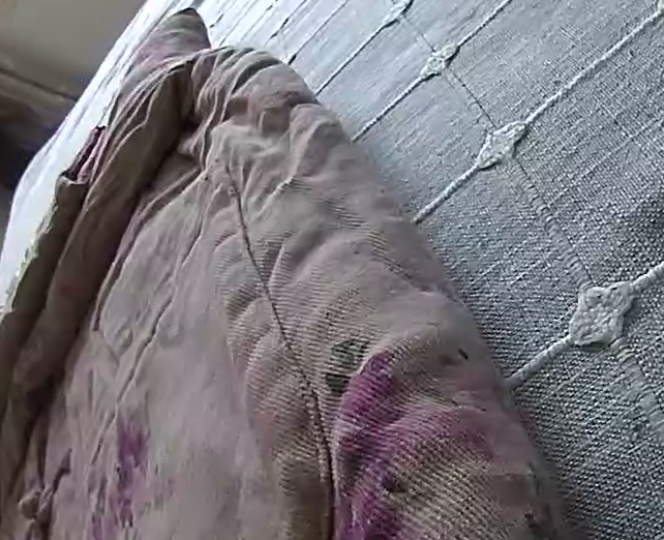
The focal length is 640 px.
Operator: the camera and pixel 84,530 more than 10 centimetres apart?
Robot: Yes
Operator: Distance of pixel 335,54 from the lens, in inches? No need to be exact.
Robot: About 12 inches from the camera.
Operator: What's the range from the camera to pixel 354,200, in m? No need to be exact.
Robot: About 0.17 metres.
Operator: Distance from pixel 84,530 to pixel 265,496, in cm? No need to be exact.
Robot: Approximately 20 centimetres.
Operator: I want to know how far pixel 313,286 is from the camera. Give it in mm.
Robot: Roughly 145 millimetres from the viewpoint.
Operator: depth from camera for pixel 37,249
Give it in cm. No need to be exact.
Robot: Estimated at 40 centimetres.
